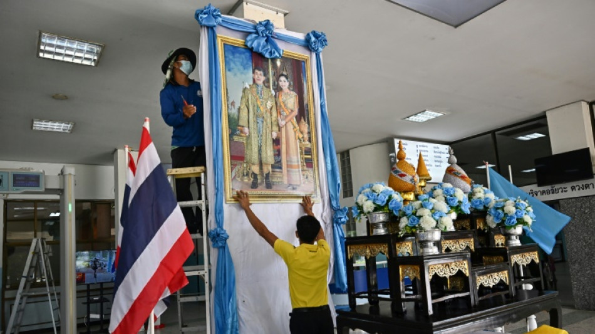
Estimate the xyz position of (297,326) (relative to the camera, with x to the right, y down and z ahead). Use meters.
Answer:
(0.00, 1.10, 3.18)

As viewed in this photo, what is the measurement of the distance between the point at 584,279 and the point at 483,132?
3.57 meters

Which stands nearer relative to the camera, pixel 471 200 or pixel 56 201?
pixel 471 200

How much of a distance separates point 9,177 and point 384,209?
4.00 m

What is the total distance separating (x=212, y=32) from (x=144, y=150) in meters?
1.26

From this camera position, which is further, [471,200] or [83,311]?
[83,311]

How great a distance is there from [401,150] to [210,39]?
73.2 inches

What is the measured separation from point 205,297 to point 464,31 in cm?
402

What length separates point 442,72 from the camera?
646 cm

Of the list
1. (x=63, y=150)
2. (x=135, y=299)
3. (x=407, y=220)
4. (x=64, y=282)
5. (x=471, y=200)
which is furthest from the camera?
(x=63, y=150)

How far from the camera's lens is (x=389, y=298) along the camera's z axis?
328 centimetres

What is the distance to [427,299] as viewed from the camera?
118 inches

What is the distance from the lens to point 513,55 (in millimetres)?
6000

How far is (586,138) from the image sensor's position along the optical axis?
8.25 m

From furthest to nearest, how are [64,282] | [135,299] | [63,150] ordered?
1. [63,150]
2. [64,282]
3. [135,299]

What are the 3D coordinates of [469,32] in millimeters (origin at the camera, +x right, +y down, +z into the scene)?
(1957, -1532, 5254)

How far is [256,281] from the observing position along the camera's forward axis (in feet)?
11.8

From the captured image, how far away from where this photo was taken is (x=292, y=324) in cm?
321

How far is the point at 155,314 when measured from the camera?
2908 millimetres

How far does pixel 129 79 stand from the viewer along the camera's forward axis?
19.4ft

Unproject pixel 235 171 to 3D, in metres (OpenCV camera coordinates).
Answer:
(-0.49, 0.03, 3.65)

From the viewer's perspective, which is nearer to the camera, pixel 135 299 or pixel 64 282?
pixel 135 299

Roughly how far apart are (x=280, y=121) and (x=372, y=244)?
1315mm
